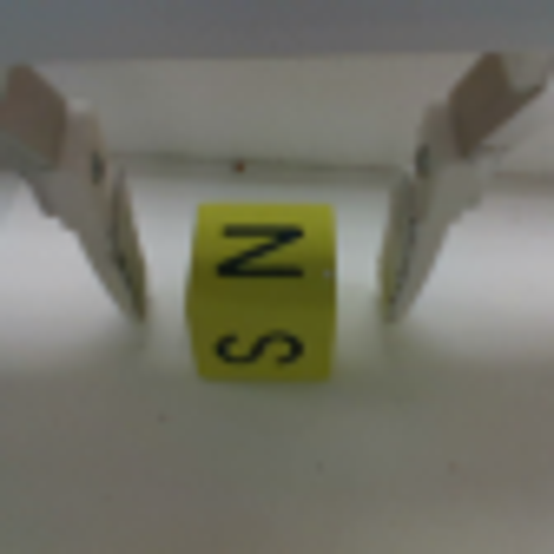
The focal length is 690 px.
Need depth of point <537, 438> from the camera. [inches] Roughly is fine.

7 inches, roughly.

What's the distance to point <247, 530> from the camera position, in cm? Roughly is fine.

Roughly 16 centimeters from the viewpoint.

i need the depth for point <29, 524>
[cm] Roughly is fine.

It's 16 centimeters away.

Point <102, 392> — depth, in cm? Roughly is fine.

Estimated at 19 centimeters.

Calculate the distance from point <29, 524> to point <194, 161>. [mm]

It's about 127 millimeters.

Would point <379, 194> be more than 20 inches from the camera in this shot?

No

